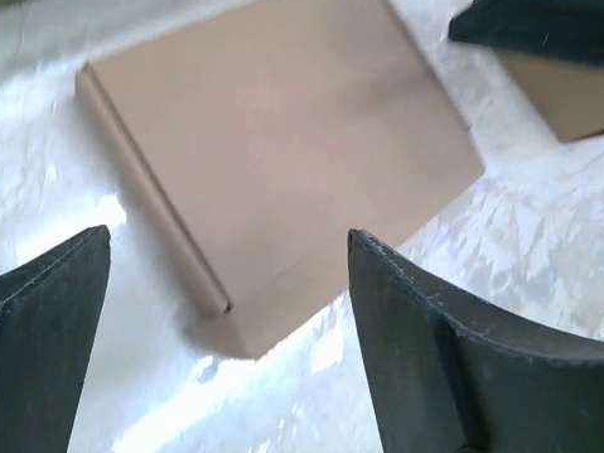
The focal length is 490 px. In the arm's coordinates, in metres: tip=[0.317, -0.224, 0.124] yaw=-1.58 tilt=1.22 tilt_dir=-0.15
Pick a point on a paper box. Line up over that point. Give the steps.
Paper box: at (278, 123)
Where the gripper would land: (156, 278)
Gap right in the image ≈ 0.051 m
Gap up in the image ≈ 0.078 m
Image right, in the arm's axes = (cos(yaw), sin(yaw)) = (cos(-1.58), sin(-1.58)) = (-0.009, -1.000)
Image up, in the arm's axes = (-sin(yaw), cos(yaw)) = (1.000, -0.009)
Move = gap right × image right + gap up × image up = 0.051 × (-0.009, -1.000) + 0.078 × (1.000, -0.009) = (0.078, -0.052) m
Goal = tip + move = (0.317, -0.224) + (0.078, -0.052) = (0.395, -0.276) m
Distance to move = √(0.078² + (-0.052)²) = 0.094 m
Already lined up (within 0.02 m)? 0.094 ≥ 0.02, so no
